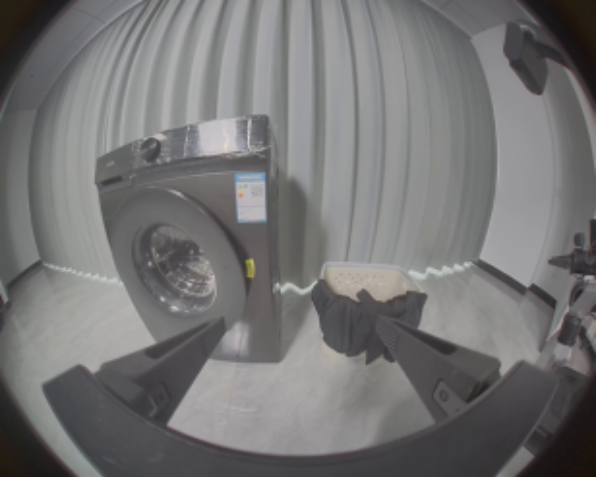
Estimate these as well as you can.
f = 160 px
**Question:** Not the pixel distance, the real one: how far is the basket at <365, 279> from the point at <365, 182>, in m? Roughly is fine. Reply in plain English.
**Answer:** Best guess: 0.57 m.

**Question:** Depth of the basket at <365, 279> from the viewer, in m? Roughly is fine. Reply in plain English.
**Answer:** 0.72 m from the camera.

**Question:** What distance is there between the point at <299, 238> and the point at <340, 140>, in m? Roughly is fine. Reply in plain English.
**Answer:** roughly 0.61 m

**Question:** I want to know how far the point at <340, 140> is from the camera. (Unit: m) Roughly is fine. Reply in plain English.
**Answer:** It's roughly 0.81 m from the lens.

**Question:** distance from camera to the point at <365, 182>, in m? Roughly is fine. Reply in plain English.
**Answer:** 0.91 m from the camera.

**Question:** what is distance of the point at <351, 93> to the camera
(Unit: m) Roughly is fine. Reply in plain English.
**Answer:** Around 0.68 m.

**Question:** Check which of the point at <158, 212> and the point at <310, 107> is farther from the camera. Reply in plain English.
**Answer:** It's the point at <310, 107>.

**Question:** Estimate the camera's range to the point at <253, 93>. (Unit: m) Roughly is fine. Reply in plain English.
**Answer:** Approximately 0.69 m.

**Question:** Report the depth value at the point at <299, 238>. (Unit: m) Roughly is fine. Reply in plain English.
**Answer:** Close to 0.96 m.

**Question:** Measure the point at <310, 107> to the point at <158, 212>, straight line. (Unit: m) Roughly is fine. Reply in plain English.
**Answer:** Around 0.84 m.

